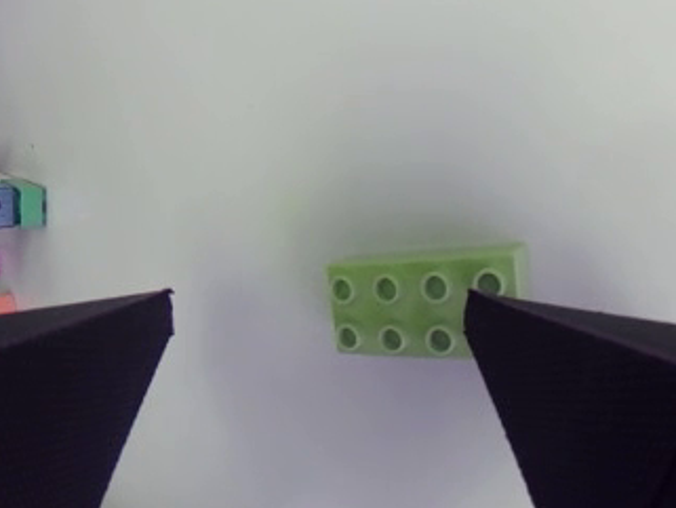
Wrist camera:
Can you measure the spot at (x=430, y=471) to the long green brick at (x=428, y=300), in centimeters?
Approximately 7.9 cm
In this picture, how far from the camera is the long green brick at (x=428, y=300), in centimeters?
Approximately 13.9 cm
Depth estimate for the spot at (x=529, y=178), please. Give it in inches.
Approximately 5.3 in
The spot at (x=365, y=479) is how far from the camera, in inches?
Approximately 7.5 in
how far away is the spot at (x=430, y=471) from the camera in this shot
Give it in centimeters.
Approximately 17.2 cm
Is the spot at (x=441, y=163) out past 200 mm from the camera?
No
